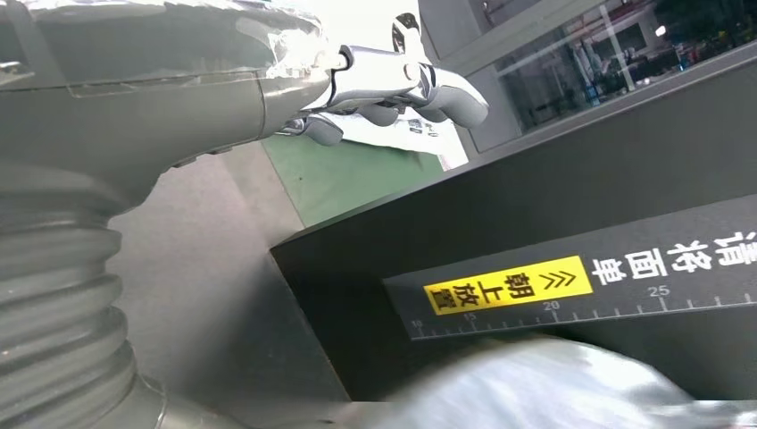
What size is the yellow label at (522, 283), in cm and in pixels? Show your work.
True span ≈ 8.1 cm
Endpoints: (428, 298), (585, 274)
Span in the image = sqrt((585 - 428)^2 + (298 - 274)^2) = 159 px
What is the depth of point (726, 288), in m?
0.144
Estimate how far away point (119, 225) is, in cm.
19.8
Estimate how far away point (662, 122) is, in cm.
13.7
